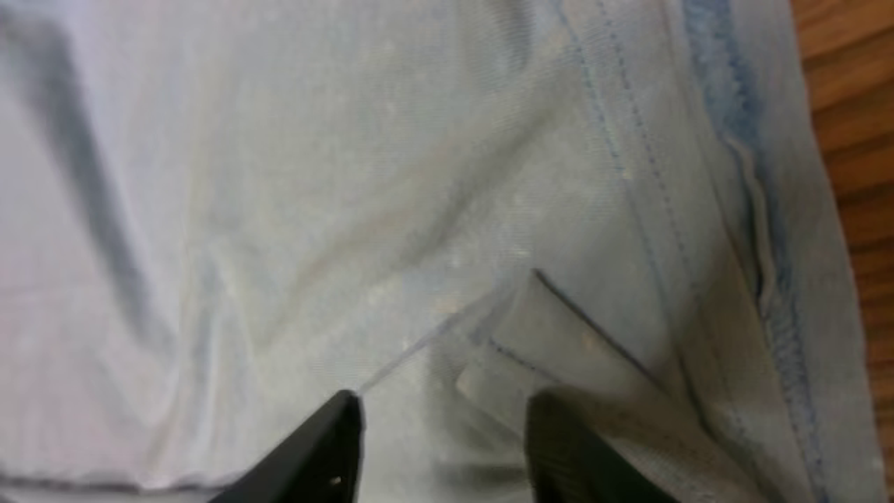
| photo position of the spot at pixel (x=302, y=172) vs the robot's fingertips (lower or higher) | higher |
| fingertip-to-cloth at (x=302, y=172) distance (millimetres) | 85 |
